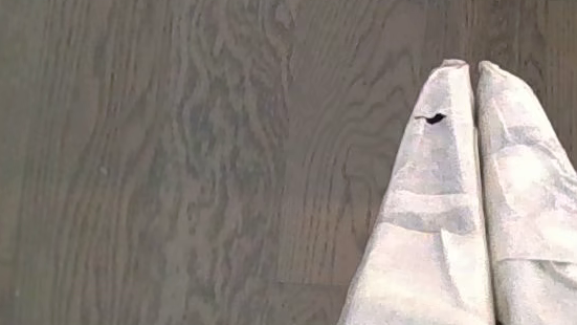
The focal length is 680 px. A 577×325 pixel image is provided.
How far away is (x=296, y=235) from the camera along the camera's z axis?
0.693 metres

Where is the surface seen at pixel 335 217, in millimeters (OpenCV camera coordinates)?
(49, 55, 690)

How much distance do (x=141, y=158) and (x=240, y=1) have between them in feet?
0.619

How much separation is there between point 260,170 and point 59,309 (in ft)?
0.768

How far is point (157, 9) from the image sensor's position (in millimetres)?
729

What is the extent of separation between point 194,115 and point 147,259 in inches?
5.84

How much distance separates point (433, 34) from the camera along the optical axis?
2.272 ft

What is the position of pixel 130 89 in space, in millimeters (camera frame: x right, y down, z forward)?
(-156, -75, 725)

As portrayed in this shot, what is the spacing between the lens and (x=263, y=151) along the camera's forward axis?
0.704 meters

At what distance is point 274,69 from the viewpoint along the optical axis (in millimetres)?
710

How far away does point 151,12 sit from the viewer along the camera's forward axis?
0.730 meters

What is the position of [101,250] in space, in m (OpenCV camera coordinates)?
(-0.179, 0.085, 0.716)

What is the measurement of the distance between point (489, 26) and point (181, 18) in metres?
0.321

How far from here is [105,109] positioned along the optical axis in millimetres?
727

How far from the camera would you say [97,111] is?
727 mm

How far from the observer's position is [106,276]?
71.3cm
